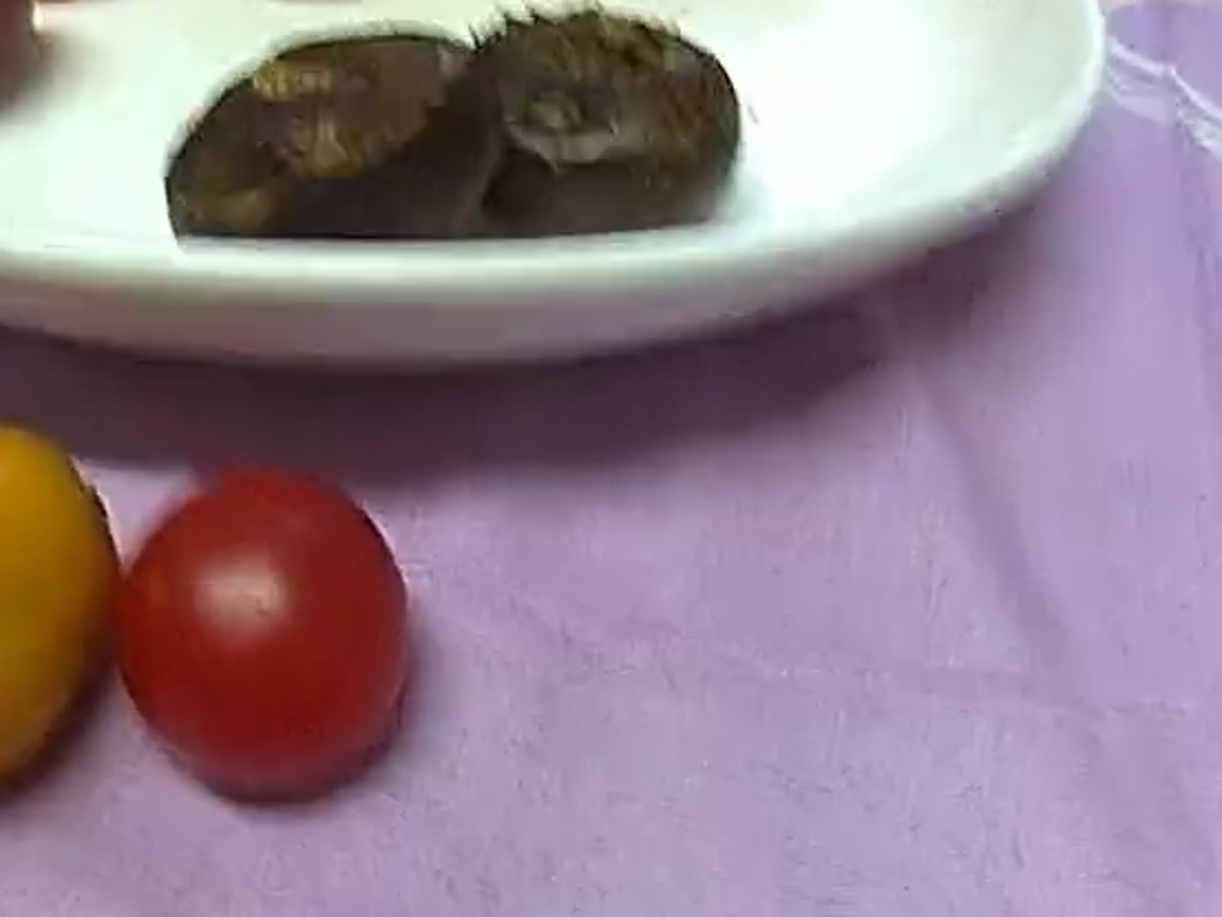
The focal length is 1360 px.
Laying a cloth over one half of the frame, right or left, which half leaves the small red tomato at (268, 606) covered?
left
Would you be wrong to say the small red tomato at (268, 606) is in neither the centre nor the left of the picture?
yes
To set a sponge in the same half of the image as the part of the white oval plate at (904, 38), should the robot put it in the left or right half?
right
